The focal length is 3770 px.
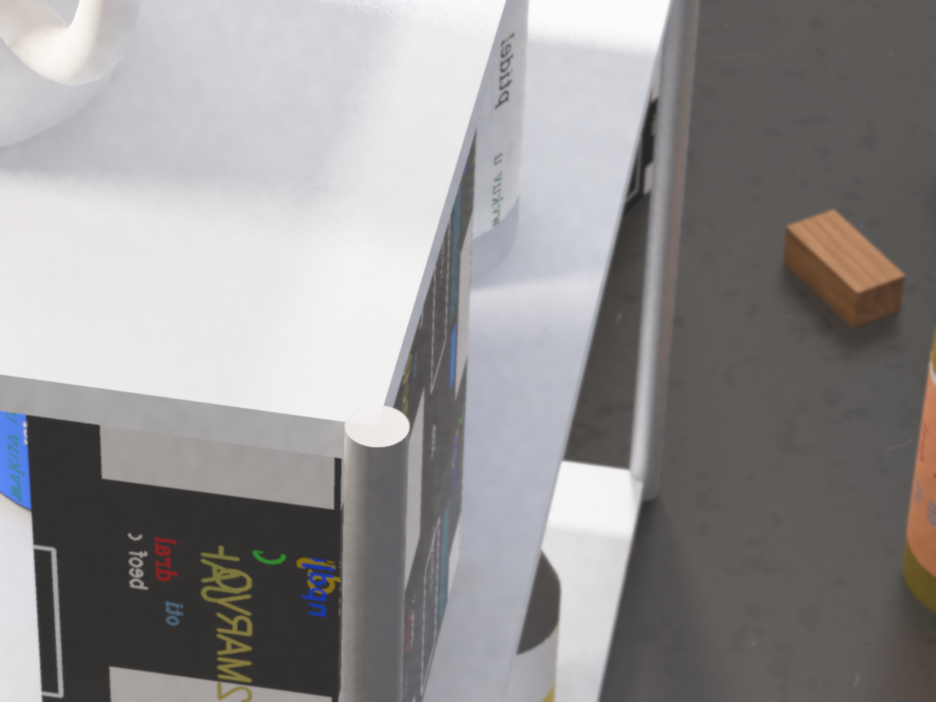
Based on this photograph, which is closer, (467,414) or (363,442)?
(363,442)

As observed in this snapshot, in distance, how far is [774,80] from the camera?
4.846 feet

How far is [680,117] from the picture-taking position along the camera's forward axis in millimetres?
1181

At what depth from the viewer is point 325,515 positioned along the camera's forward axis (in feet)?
2.282

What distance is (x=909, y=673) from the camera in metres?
1.220

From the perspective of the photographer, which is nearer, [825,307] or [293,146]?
[293,146]

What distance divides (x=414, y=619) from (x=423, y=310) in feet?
0.287

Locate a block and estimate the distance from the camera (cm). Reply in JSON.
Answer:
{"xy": [843, 268], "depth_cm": 135.9}

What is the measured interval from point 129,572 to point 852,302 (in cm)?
67.3

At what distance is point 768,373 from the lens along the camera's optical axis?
4.385ft

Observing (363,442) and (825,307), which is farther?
(825,307)

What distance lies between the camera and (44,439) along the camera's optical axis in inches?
27.38

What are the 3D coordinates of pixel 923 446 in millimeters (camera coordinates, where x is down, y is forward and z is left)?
(31, 1218, -147)

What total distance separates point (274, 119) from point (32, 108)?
0.043 meters

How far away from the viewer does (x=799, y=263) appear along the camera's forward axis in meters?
1.378

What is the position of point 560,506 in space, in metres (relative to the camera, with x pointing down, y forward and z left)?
(0.052, 1.266, -0.031)

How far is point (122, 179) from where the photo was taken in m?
0.655

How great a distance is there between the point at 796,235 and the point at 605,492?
6.06 inches
